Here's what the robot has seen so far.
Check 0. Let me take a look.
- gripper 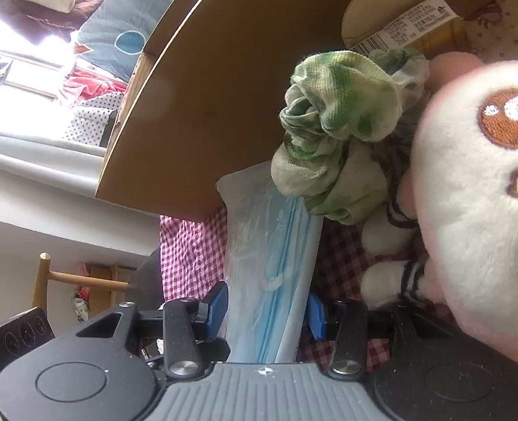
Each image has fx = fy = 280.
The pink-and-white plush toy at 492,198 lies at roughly four centimetres from the camera.
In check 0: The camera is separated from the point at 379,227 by eleven centimetres.
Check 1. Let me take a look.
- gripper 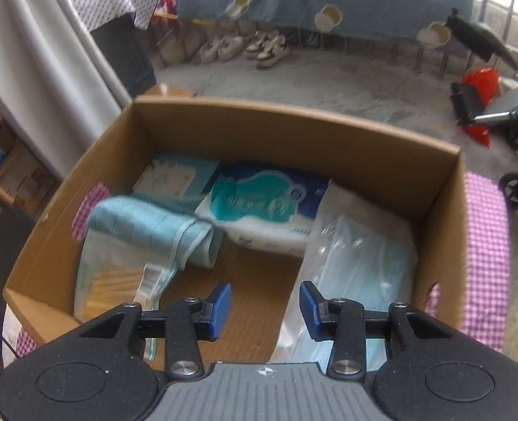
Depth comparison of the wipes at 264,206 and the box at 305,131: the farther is the wipes.
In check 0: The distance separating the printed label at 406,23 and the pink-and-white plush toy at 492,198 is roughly nine centimetres.
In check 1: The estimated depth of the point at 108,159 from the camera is thirty centimetres.
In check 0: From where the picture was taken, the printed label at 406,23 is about nine centimetres away.
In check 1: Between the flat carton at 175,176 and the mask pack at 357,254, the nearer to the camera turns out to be the mask pack.
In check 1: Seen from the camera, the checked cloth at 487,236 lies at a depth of twenty-five centimetres.
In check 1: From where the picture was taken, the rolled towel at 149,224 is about twenty-seven centimetres away.
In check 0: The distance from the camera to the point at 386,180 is ten centimetres.
